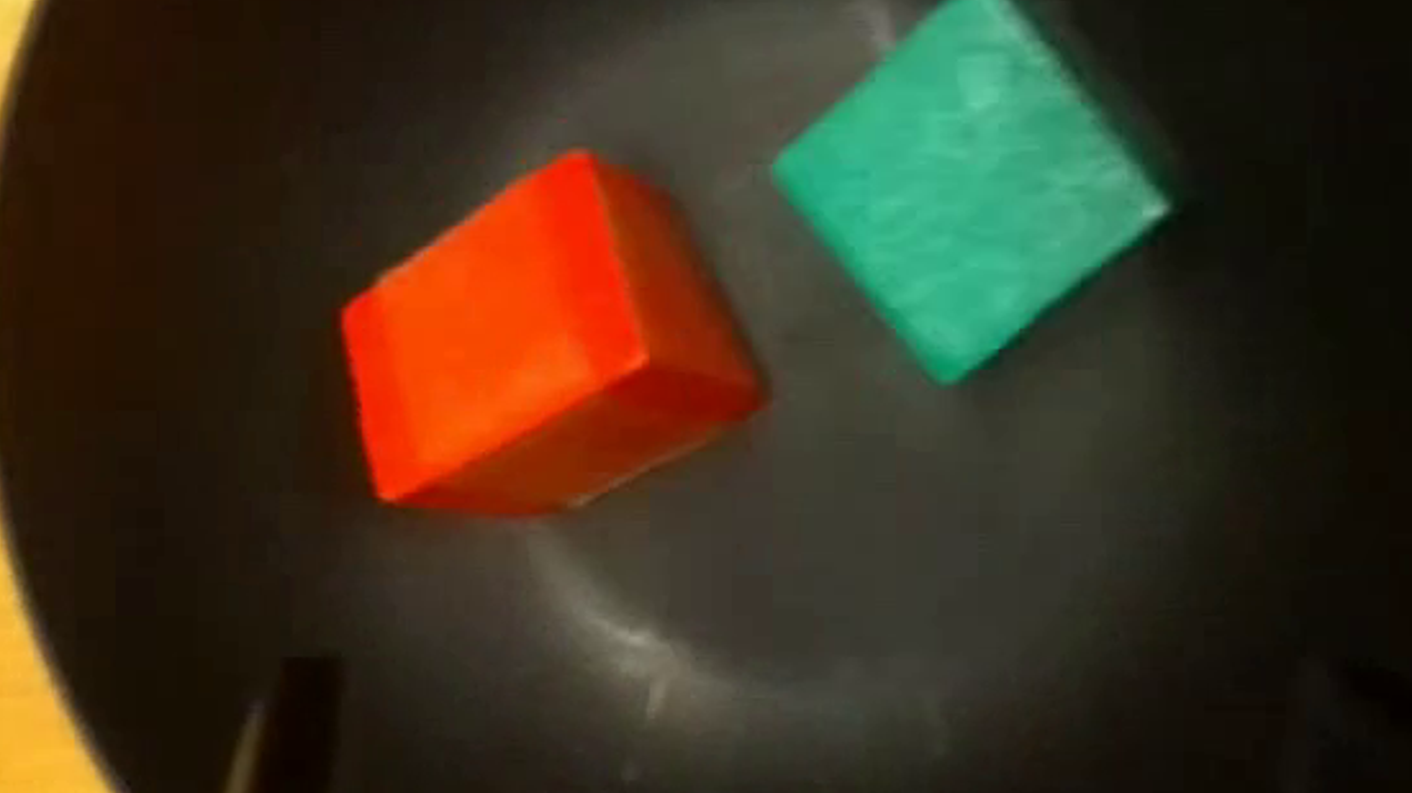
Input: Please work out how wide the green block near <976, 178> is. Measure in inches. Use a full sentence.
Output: Side to side, the width of the green block near <976, 178> is about 1.3 inches.
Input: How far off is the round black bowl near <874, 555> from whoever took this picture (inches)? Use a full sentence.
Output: Along the camera's viewing axis, the round black bowl near <874, 555> is 10.0 inches out.
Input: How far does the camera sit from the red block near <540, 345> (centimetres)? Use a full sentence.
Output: From the lens, the red block near <540, 345> is about 22.8 centimetres away.
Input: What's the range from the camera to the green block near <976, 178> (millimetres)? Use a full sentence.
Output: The range from the camera to the green block near <976, 178> is 221 millimetres.
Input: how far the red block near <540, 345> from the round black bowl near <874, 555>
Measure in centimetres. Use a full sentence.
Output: The vector from the red block near <540, 345> to the round black bowl near <874, 555> has a length of 5.8 centimetres.
